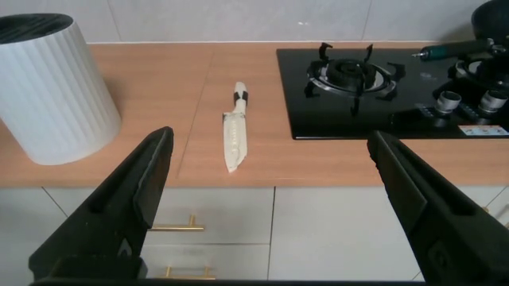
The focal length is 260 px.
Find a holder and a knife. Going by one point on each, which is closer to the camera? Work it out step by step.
Holder: at (52, 91), depth ~ 35.2 cm
Knife: at (236, 137), depth ~ 44.7 cm
Comparison: 35.2 < 44.7
Closer: holder
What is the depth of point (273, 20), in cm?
78.4
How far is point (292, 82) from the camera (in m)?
0.611
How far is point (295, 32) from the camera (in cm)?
81.0
